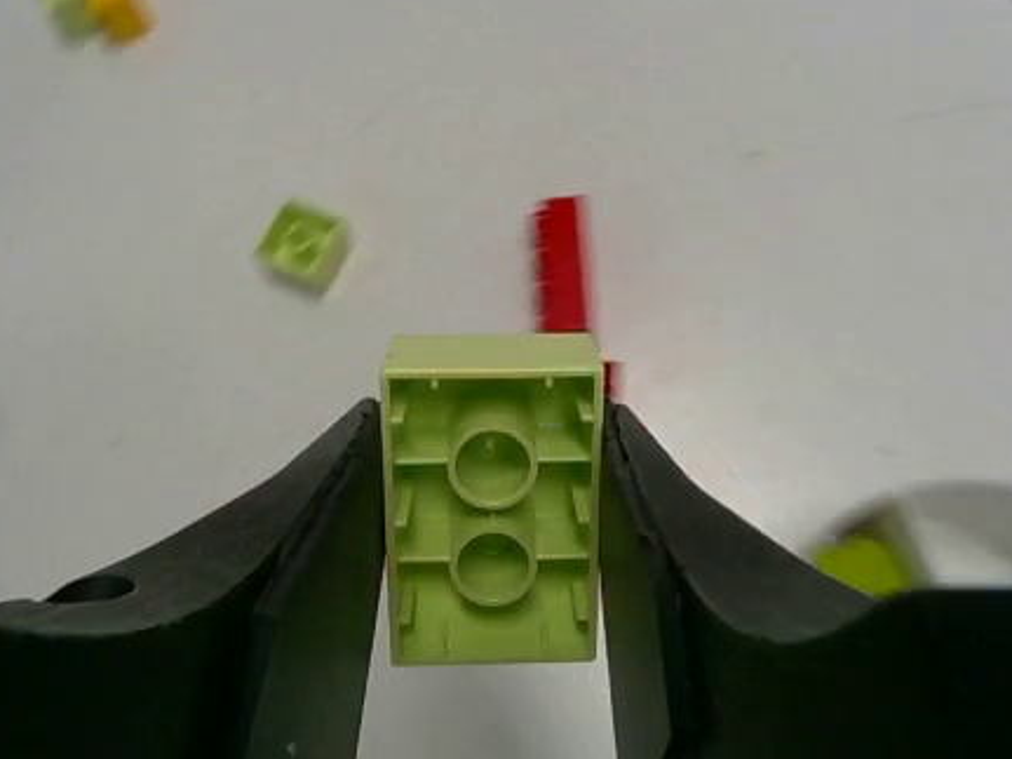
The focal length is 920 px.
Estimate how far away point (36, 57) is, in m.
0.518
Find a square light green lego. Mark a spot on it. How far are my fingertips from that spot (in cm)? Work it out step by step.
Where the fingertips would meet: pixel (497, 426), depth ~ 14.9 cm
Square light green lego: pixel (491, 417), depth ~ 14.1 cm
Ahead = object depth - fingertip depth = 14.1 - 14.9 = -0.8 cm
Right of the fingertips ~ 0.0 cm
Down from the fingertips ~ -0.2 cm
Straight-line distance = sqrt(ahead**2 + right**2 + down**2) = sqrt((-0.8)**2 + 0.0**2 + (-0.2)**2) = 0.8 cm
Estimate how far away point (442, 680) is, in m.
0.380
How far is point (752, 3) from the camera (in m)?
0.492
